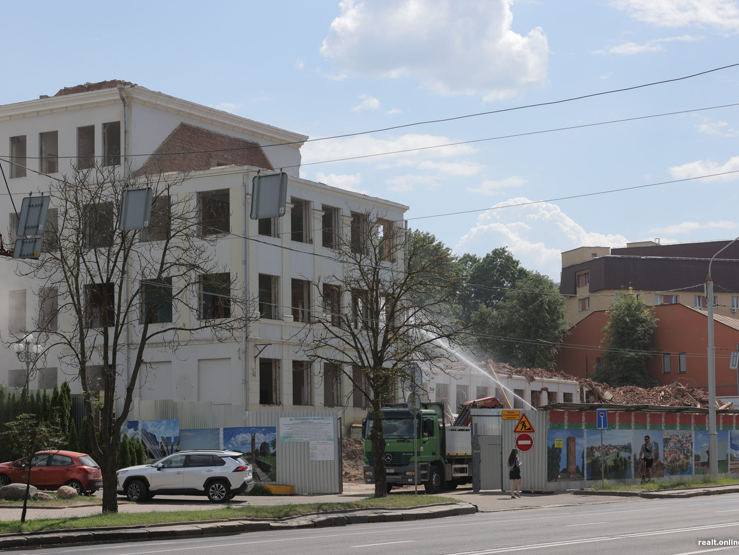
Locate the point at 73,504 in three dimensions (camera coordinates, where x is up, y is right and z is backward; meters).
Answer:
(-6.18, -8.09, -24.24)

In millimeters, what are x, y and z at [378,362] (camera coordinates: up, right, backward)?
(-2536, 266, -26774)

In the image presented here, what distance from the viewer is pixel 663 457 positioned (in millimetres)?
36521

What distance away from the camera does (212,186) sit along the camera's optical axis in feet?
140

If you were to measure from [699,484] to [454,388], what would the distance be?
21.8 meters

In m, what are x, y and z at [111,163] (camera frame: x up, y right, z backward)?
(5.73, -13.01, -44.79)

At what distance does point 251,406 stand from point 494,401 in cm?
1115

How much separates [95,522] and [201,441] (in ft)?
58.1

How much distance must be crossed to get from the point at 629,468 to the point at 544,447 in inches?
188

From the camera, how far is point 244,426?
118 ft

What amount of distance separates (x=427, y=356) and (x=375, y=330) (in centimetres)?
187

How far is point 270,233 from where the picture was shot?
44984 millimetres

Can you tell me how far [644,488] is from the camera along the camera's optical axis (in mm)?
31434

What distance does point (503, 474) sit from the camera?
33089mm

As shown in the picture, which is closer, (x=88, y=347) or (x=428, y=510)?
(x=428, y=510)

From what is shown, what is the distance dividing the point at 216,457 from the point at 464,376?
29183mm

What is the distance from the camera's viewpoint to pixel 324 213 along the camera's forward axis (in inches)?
1849

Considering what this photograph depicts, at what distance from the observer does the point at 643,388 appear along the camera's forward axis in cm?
7333

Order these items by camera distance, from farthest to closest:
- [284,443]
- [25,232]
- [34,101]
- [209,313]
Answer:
[34,101], [209,313], [284,443], [25,232]

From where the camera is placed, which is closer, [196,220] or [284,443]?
[284,443]

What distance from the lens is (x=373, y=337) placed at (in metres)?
27.2

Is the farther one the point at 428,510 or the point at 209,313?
the point at 209,313

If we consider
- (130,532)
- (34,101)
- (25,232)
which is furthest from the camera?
(34,101)
